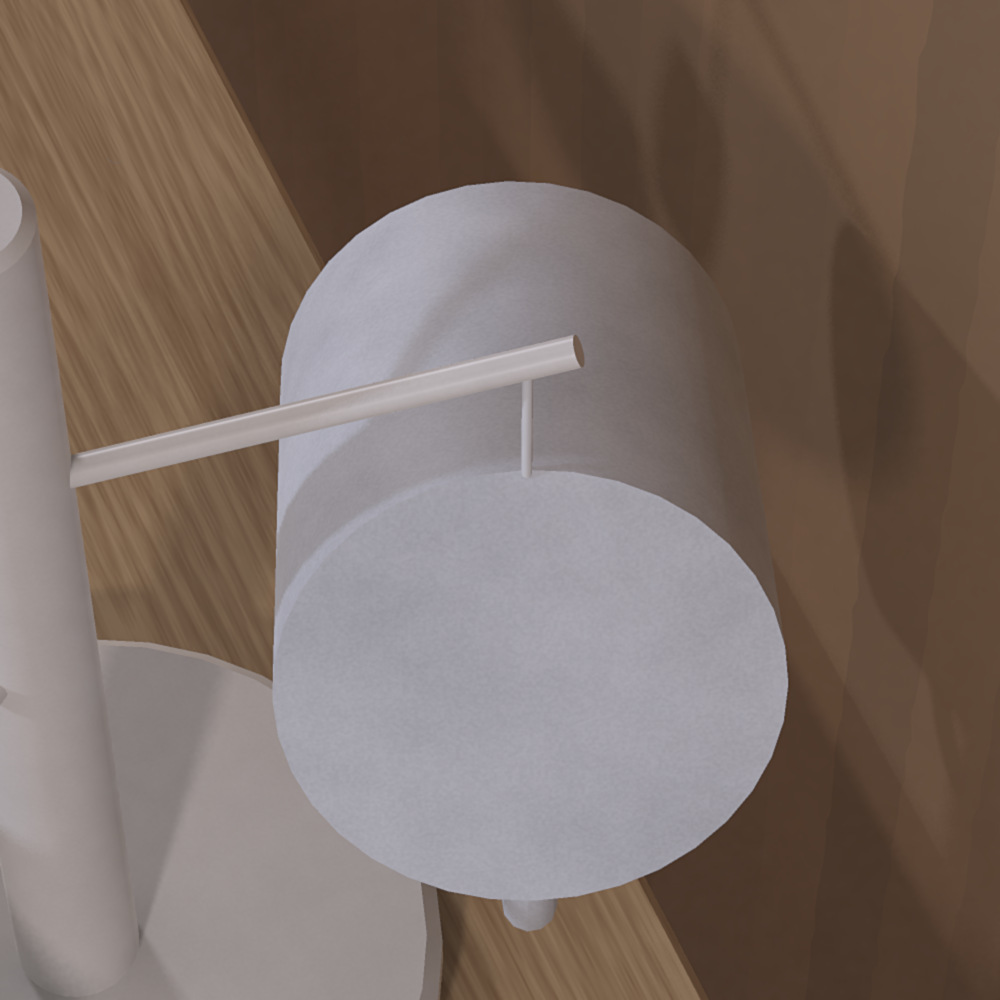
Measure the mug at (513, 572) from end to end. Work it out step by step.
True size ≈ 13.4 cm
Endpoints: (455, 189), (562, 897)
Size in pixels = √((562 − 455)² + (897 − 189)²) = 716 px
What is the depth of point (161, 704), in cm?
90.0
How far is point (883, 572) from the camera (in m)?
0.916
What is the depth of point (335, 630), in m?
0.752
